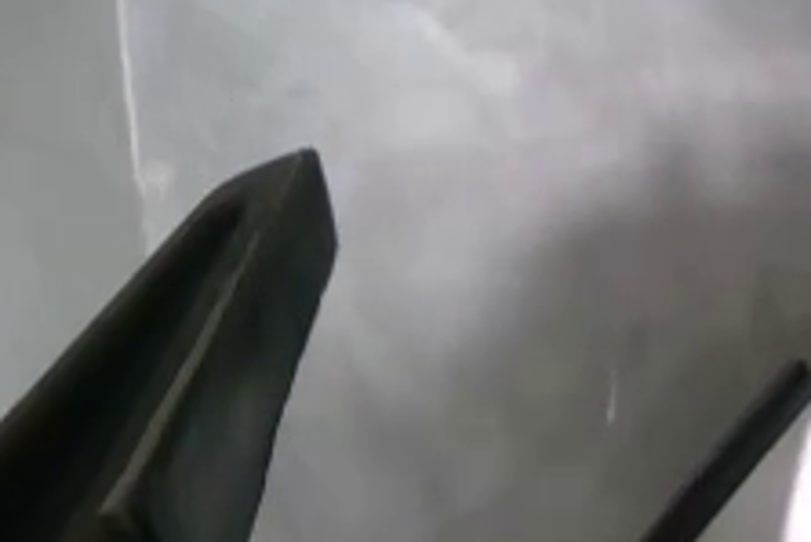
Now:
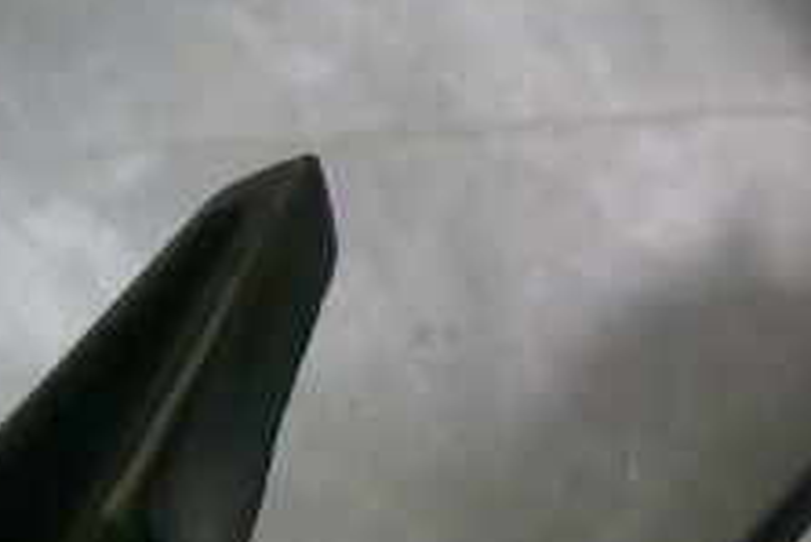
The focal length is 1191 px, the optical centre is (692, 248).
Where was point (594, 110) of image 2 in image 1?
[795, 101]
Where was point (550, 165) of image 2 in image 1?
[755, 159]
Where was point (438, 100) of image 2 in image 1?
[637, 98]
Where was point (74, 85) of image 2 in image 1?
[264, 103]
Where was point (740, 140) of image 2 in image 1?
out of view
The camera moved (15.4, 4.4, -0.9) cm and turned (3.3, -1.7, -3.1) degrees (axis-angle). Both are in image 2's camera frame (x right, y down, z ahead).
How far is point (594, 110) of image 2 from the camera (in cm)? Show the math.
Same point in image 1: (795, 101)
Lens distortion: small
With the camera's turn undone = (795, 101) rotated by (-3.3, 1.7, 3.1) degrees = (836, 177)
Shift in x = 836 - 594 = 242 px
Pixels from centre = 836 - 692 = 144 px
Depth = (focal length × move right - pixels from centre × move ahead) / shift = (1191 × 15.4 - 144 × (-0.9)) / 242 = (18341.4 - (-129.6)) / 242 = 18471 / 242 = 76.3 cm
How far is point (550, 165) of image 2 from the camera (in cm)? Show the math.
Same point in image 1: (755, 159)
Lens distortion: small
With the camera's turn undone = (755, 159) rotated by (-3.3, 1.7, 3.1) degrees = (793, 232)
Shift in x = 793 - 550 = 243 px
Pixels from centre = 793 - 692 = 101 px
Depth = (focal length × move right - pixels from centre × move ahead) / shift = (1191 × 15.4 - 101 × (-0.9)) / 243 = (18341.4 - (-90.9)) / 243 = 18432.3 / 243 = 75.9 cm
